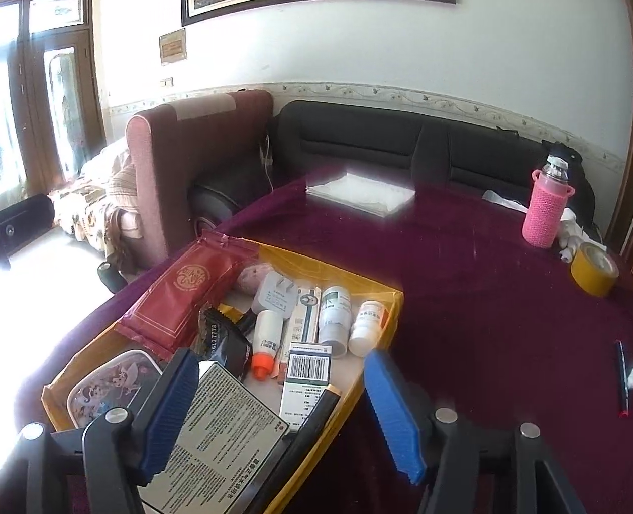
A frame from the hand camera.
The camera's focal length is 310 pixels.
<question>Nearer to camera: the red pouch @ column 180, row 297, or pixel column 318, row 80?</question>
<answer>The red pouch @ column 180, row 297.</answer>
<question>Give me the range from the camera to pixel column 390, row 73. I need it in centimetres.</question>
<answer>Roughly 149.5 centimetres.</answer>
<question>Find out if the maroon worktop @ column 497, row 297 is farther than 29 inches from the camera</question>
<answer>Nope.</answer>
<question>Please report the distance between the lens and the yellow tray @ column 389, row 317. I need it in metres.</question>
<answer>Roughly 0.296 metres.</answer>
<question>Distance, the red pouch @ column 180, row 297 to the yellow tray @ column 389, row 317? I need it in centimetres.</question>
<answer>Roughly 20.4 centimetres.</answer>
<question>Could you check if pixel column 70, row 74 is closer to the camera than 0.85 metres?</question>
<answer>Nope.</answer>
